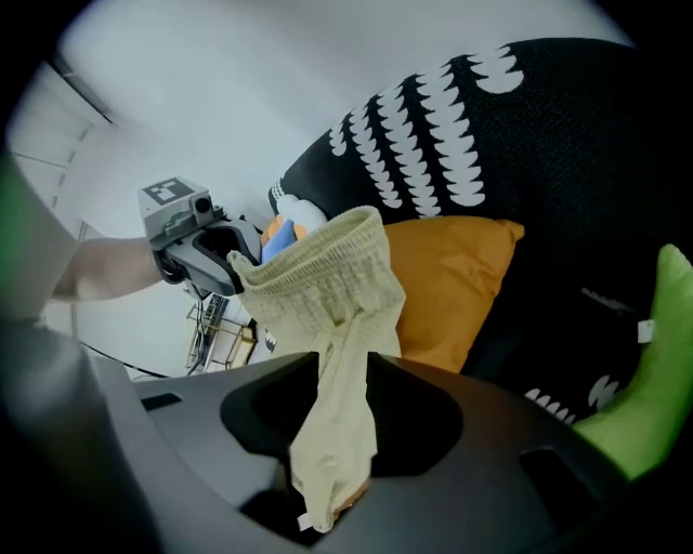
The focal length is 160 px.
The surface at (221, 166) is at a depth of 82 cm.
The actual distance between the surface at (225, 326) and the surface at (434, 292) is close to 216 cm.
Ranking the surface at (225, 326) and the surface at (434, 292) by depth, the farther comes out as the surface at (225, 326).
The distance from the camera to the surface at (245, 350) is 154 cm.
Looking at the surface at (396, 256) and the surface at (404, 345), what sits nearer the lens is the surface at (404, 345).
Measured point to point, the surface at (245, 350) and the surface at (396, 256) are 198 cm apart.
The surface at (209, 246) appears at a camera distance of 16 cm.
